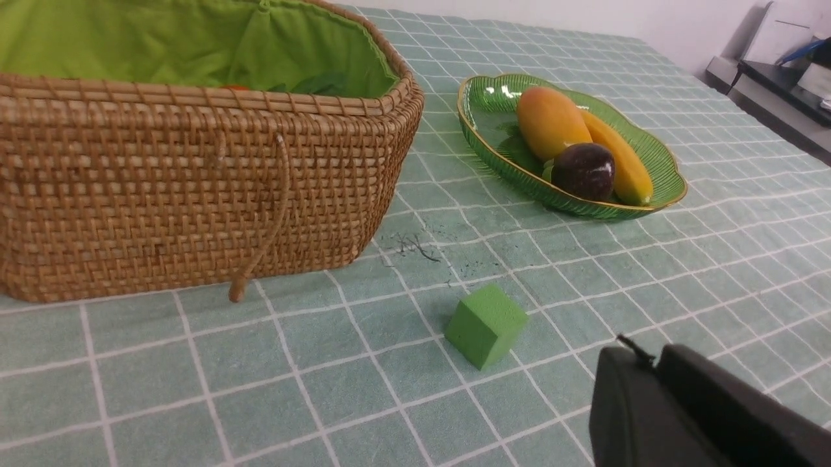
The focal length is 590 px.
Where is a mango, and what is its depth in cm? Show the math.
Pixel: (549, 119)
Edges: (521, 132), (577, 107)
Apparent span = sqrt((577 - 521)^2 + (132 - 107)^2) = 61 px
Real span: about 5.9 cm
Distance = focal length * real span / apparent span = 590 * 5.9 / 61 = 57.1 cm
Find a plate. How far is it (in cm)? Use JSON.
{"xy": [489, 95], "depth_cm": 65.3}
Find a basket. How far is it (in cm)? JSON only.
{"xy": [180, 185], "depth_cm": 29.6}
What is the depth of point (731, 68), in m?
1.277
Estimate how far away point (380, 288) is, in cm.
40.3
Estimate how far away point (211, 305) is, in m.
0.355
